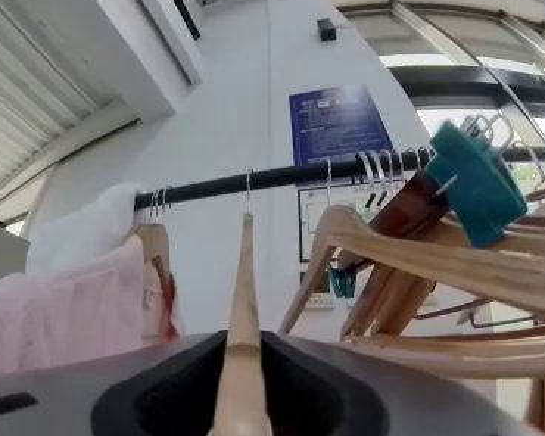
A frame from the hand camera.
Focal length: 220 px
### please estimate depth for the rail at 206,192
That's 0.298m.

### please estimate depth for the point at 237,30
That's 1.532m.

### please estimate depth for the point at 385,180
That's 0.231m.

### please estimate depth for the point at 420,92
That's 1.085m.

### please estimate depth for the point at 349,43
That's 0.976m.

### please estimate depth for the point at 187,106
That's 1.072m.

